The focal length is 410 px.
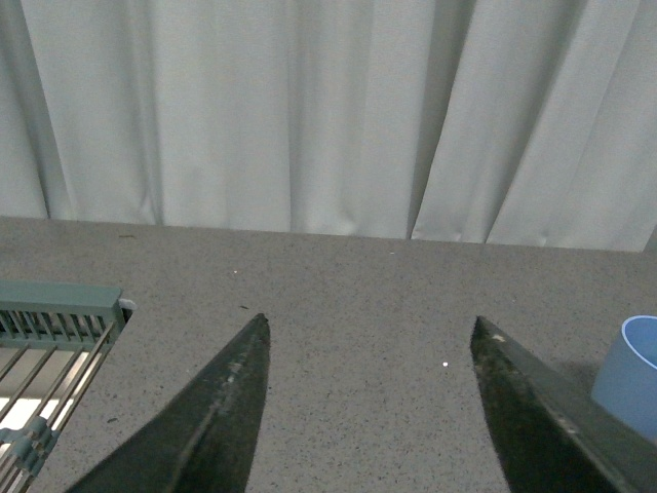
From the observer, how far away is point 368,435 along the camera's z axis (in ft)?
1.242

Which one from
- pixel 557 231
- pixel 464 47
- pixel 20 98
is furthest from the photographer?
pixel 557 231

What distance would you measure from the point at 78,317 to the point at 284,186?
0.327 m

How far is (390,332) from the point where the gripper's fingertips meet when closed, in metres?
0.403

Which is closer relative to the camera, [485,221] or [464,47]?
[464,47]

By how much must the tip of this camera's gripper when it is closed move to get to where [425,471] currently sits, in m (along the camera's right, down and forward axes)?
(0.075, 0.171, 0.251)

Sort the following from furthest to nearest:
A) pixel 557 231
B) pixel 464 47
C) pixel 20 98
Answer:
1. pixel 557 231
2. pixel 20 98
3. pixel 464 47

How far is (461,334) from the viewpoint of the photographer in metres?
0.497

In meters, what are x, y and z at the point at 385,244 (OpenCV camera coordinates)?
(0.092, -0.013, 0.654)

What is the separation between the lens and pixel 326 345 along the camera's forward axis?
0.469 meters

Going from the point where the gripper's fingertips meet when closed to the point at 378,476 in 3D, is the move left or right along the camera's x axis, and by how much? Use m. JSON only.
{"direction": "right", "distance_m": 0.033}

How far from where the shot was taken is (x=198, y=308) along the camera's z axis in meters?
0.509

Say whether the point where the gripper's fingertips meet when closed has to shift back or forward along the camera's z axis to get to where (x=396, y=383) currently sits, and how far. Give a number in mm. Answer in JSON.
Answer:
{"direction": "forward", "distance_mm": 327}

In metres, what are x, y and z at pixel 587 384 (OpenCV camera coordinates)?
(0.286, 0.145, 0.446)

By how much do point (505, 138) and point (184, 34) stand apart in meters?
0.458

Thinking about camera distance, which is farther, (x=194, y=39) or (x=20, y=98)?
(x=20, y=98)

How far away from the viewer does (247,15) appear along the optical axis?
49.7 centimetres

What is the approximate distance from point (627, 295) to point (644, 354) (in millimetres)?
234

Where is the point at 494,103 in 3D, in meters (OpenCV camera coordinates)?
(0.224, -0.202, 0.548)

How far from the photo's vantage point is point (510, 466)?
81 mm

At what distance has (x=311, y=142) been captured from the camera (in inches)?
23.30

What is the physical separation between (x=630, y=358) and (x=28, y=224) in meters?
0.803

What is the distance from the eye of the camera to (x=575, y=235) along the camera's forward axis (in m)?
0.675

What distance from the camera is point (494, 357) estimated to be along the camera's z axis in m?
0.085

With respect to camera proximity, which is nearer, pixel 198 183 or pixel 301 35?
pixel 301 35

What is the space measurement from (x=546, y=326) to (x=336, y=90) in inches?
16.22

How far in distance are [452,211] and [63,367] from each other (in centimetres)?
56.8
